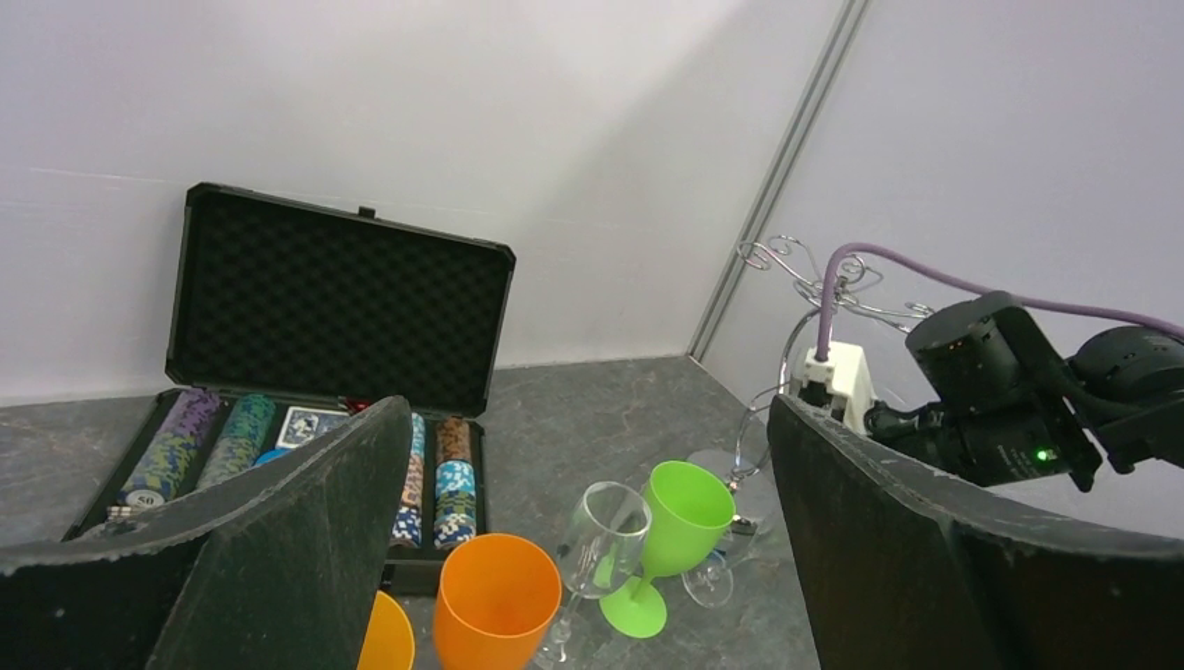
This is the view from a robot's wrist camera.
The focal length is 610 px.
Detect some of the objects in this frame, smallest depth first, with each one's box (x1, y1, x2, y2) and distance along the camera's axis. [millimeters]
- orange plastic cup: [434, 533, 563, 670]; 453 mm
- clear wine glass: [533, 482, 652, 670]; 469 mm
- poker chip: [117, 389, 221, 509]; 512 mm
- poker chip: [433, 515, 476, 550]; 557 mm
- poker chip: [197, 394, 276, 490]; 566 mm
- poker chip: [436, 490, 476, 519]; 586 mm
- green plastic goblet: [599, 461, 736, 638]; 597 mm
- poker chip: [434, 461, 476, 498]; 616 mm
- playing card deck: [64, 184, 517, 595]; 651 mm
- poker chip: [436, 417, 472, 463]; 670 mm
- clear wine glass: [683, 522, 772, 609]; 687 mm

